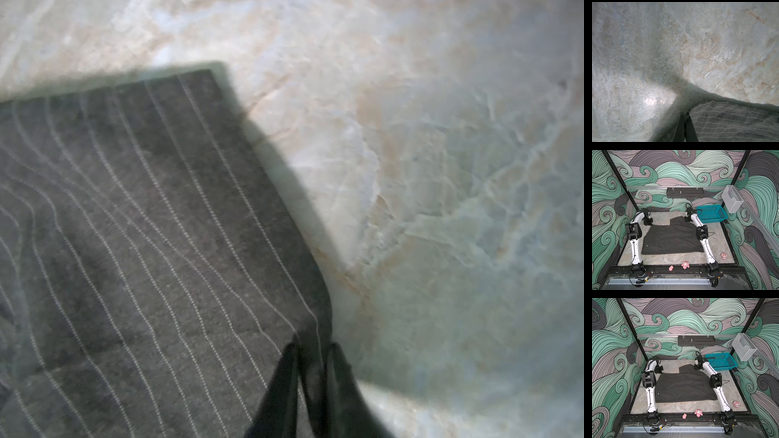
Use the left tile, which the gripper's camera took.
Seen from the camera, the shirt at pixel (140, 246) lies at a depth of 9.4 cm.
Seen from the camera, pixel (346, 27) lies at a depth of 9.1 cm.
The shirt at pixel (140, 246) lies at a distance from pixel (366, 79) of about 10.2 cm.
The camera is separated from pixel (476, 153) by 8.4 cm.
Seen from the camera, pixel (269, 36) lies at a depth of 9.8 cm.
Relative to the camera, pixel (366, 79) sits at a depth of 9.1 cm.
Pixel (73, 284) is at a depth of 9.7 cm.
